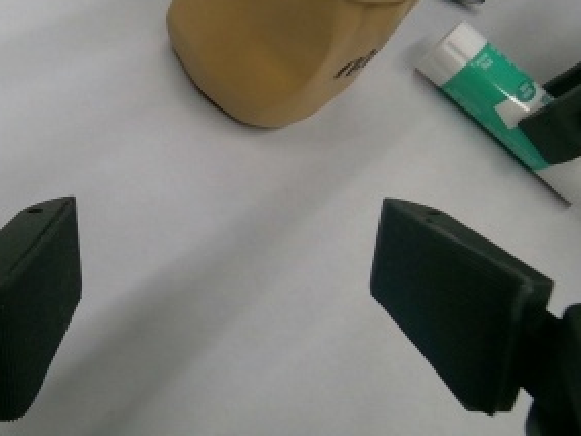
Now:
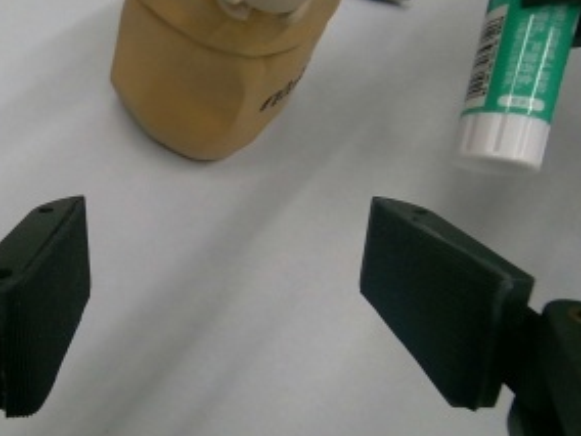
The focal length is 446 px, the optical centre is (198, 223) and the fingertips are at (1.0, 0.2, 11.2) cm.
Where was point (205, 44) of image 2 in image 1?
out of view
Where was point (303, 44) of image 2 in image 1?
[406, 2]
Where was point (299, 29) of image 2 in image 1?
out of view
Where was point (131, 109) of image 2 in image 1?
[183, 56]
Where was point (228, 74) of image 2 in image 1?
[319, 19]
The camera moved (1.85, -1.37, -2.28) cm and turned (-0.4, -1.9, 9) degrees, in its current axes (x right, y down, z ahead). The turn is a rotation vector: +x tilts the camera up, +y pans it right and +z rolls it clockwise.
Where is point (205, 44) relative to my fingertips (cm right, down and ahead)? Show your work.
Same point in image 1: out of view, so can't triangulate
Depth by eye: about 13.7 cm
Right of the camera = (x - centre x) * depth / focal length = (205 - 198) * 13.7 / 446 = 0.2 cm
Down from the camera = (y - centre y) * depth / focal length = (44 - 223) * 13.7 / 446 = -5.5 cm
Offset = (right, down, depth) - fingertips = (0.2, -5.5, 13.7) - (1.0, 0.2, 11.2) = (-0.8, -5.7, 2.5) cm
Is that point where the fingertips would close? no
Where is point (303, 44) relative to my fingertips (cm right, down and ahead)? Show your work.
Same point in image 1: (406, 2)
Lens distortion: small
Corrected for the turn = (406, 2) rotated by (0.4, 1.9, -9) degrees = (387, -37)
Disparity in x = 387 - 303 = 84 px
Pixels from centre = 387 - 198 = 189 px
Depth = (focal length * move right - pixels from centre * move ahead) / disparity = (446 * 1.85 - 189 * (-2.28)) / 84 = (825.1 - (-430.92)) / 84 = 1256.02 / 84 = 15.0 cm
Right of the camera = (x - centre x) * depth / focal length = (303 - 198) * 15.0 / 446 = 3.5 cm
Down from the camera = (y - centre y) * depth / focal length = (44 - 223) * 15.0 / 446 = -6.0 cm
Offset = (right, down, depth) - fingertips = (3.5, -6.0, 15.0) - (1.0, 0.2, 11.2) = (2.5, -6.2, 3.8) cm
Is that point where the fingertips would close? no
